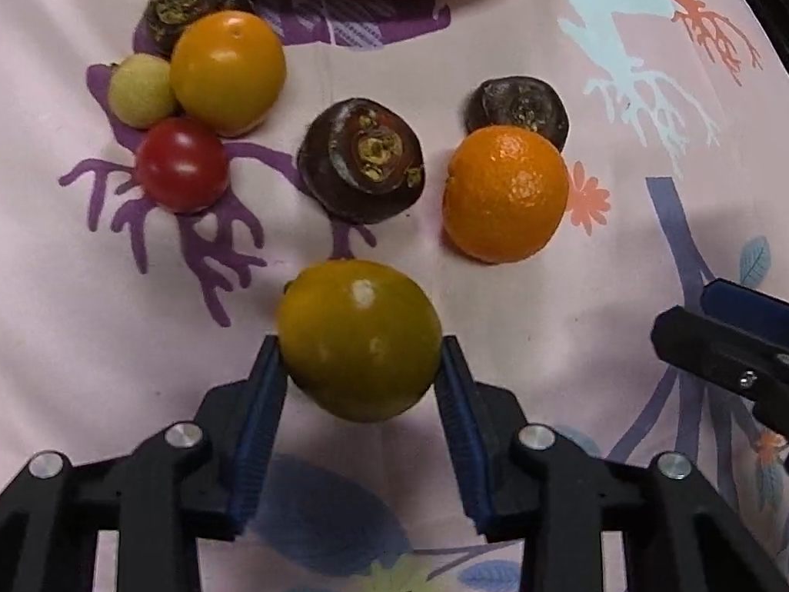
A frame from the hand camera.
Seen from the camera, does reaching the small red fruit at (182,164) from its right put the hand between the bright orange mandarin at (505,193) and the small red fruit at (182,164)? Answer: yes
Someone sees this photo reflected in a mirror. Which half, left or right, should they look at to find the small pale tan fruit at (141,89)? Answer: right
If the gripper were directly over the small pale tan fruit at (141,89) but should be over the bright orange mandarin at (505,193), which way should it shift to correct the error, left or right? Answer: right
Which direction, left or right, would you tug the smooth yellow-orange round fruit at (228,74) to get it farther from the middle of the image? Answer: left
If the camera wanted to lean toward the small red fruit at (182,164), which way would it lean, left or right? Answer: left
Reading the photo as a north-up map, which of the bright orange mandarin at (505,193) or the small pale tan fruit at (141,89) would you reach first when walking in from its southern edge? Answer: the bright orange mandarin
